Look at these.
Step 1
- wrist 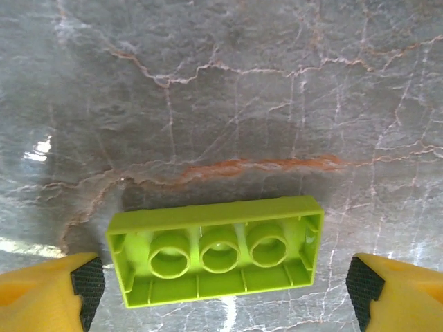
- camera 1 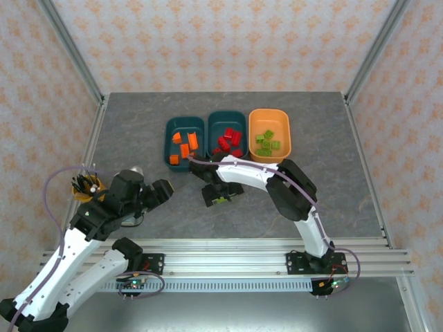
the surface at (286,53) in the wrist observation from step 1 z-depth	2.9 inches
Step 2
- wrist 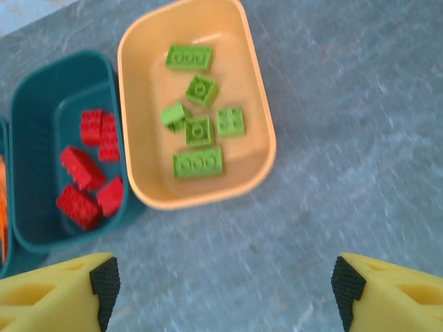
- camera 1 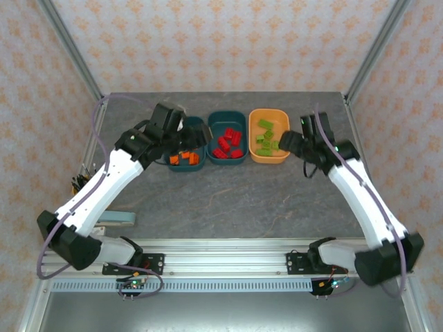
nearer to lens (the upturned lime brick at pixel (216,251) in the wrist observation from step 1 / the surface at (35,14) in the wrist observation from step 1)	The surface at (35,14) in the wrist observation from step 1
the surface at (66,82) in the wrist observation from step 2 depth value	15.5 inches
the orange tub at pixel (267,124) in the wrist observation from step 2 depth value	10.5 inches
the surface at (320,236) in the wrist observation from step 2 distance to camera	11.5 inches
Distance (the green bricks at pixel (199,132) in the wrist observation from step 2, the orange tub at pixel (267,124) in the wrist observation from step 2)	3.9 inches
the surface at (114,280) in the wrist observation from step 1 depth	4.0 inches
